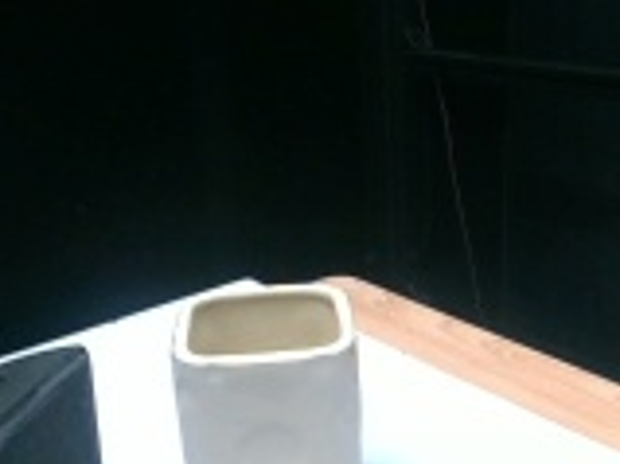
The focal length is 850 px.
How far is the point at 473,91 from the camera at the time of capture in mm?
1565

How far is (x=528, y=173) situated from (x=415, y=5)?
0.397 metres

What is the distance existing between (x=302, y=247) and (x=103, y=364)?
1.115 metres

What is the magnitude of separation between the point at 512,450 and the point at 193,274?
3.812 ft

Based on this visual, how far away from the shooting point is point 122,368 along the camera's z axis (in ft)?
2.003

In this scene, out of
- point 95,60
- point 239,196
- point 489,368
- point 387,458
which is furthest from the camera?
point 239,196

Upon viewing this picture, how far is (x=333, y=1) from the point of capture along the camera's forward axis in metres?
1.649

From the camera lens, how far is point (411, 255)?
1698 mm

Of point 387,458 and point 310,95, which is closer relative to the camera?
point 387,458

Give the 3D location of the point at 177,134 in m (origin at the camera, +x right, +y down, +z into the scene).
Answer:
(-0.224, -0.164, 1.517)

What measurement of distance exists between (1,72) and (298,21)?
1.777 ft

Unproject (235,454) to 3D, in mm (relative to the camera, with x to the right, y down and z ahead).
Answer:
(-32, 99, 373)

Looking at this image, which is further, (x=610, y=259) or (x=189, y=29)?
(x=610, y=259)

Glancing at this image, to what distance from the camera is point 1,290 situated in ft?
4.543

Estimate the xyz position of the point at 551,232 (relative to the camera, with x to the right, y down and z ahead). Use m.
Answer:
(0.497, 0.000, 1.710)

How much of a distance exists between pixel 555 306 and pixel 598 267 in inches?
4.99

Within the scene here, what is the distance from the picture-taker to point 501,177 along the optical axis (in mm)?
1587

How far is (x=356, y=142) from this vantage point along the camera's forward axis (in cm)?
173.9

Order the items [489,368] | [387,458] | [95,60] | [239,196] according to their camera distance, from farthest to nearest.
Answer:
1. [239,196]
2. [95,60]
3. [489,368]
4. [387,458]

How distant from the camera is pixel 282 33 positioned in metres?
1.602

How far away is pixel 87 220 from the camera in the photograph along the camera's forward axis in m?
1.450

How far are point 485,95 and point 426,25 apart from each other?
167 mm
